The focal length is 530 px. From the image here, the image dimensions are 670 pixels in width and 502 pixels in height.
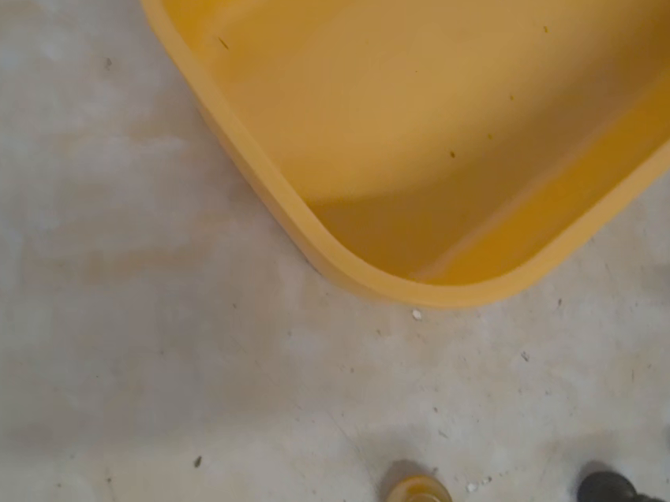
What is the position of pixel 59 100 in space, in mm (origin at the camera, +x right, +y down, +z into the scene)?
(-112, -57, 204)

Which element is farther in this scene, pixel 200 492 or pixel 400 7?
pixel 400 7

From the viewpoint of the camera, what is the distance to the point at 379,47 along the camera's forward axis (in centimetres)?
23.2

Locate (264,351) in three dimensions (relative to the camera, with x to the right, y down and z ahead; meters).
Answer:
(-0.027, 0.036, 0.198)

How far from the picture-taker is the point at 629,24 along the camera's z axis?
0.843 ft

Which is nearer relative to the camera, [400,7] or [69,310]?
[69,310]

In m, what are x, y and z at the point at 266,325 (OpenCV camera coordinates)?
(-0.027, 0.027, 0.200)

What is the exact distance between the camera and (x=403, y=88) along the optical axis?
0.230 m

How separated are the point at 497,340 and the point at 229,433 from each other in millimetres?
109

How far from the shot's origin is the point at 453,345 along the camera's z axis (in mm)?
213

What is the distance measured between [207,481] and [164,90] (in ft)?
0.473

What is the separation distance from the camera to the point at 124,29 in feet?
0.706

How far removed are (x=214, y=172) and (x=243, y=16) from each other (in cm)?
6.4

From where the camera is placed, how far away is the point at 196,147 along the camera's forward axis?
21.0cm

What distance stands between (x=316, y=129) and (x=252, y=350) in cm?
8.7

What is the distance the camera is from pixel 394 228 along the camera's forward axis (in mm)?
216

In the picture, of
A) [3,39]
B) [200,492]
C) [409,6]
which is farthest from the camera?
[409,6]

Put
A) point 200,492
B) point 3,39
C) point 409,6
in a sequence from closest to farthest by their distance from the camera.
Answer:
point 200,492 → point 3,39 → point 409,6

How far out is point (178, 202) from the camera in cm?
20.4

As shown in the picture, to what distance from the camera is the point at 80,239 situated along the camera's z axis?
0.635ft

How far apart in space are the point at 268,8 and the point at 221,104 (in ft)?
0.310

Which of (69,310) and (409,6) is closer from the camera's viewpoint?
(69,310)

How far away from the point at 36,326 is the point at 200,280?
0.207ft
